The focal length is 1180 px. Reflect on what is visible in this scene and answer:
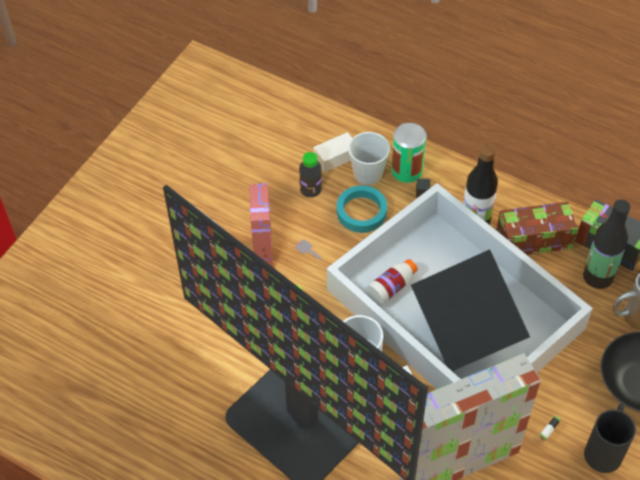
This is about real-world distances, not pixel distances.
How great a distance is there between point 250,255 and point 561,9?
215.1 centimetres

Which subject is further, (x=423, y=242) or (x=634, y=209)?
(x=634, y=209)

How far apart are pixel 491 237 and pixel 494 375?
46.5 centimetres

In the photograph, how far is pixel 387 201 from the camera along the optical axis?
7.954ft

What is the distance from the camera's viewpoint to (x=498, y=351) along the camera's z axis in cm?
221.7

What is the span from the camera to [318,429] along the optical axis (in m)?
2.121

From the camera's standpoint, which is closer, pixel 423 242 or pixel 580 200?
pixel 423 242

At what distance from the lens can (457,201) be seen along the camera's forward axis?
2.329m

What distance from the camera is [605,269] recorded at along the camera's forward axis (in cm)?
224.2

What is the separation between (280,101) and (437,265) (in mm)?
539

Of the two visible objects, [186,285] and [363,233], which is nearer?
[186,285]

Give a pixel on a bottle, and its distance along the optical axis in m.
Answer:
[607,248], 2.188 m

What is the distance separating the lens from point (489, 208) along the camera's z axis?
91.10 inches

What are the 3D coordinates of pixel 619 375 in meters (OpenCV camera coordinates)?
(0.554, 0.251, 2.184)

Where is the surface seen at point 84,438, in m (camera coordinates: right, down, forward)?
(-0.424, 0.357, 2.125)

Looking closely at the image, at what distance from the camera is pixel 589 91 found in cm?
342.2

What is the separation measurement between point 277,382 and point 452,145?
133.0cm

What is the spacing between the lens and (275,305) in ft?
6.003
